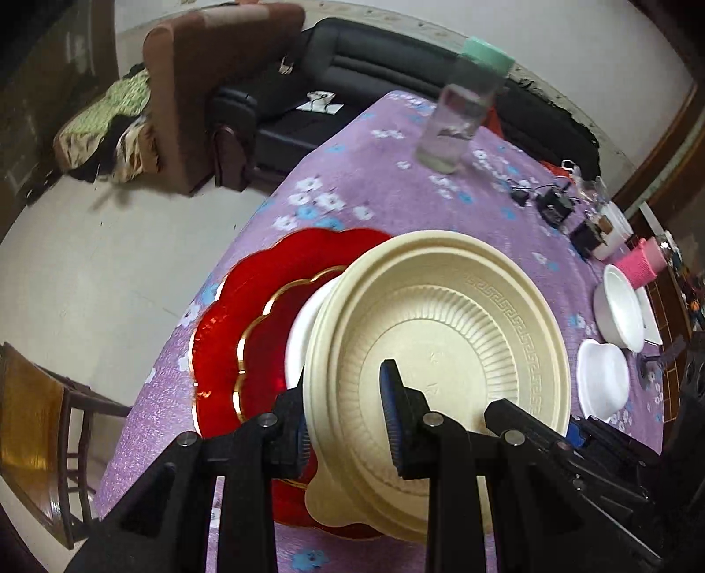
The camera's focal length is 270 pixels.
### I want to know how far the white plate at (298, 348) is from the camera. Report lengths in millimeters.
139 millimeters

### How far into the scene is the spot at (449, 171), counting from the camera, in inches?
13.8 inches

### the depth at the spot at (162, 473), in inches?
2.0 inches

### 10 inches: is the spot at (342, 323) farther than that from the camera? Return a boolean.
false

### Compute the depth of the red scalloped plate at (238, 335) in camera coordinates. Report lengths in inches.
5.9 inches

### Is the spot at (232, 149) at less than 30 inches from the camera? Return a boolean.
false

